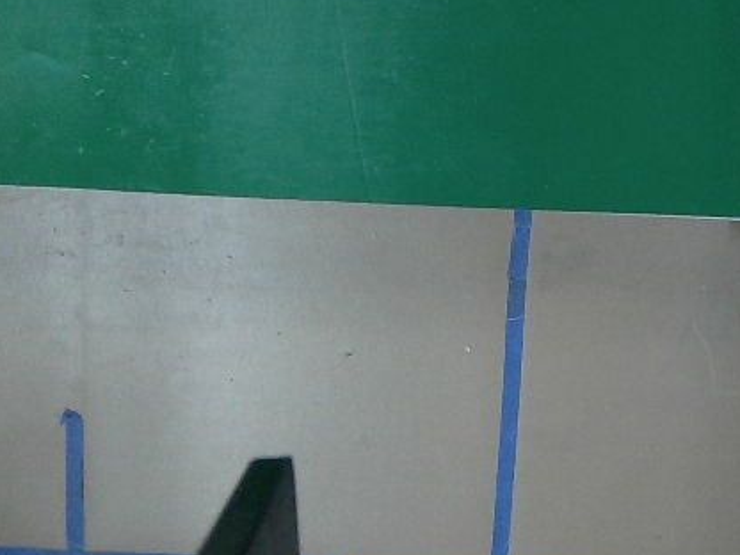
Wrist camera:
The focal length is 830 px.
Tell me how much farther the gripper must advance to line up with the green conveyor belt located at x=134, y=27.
approx. 0.225 meters
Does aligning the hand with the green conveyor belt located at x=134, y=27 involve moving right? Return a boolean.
false
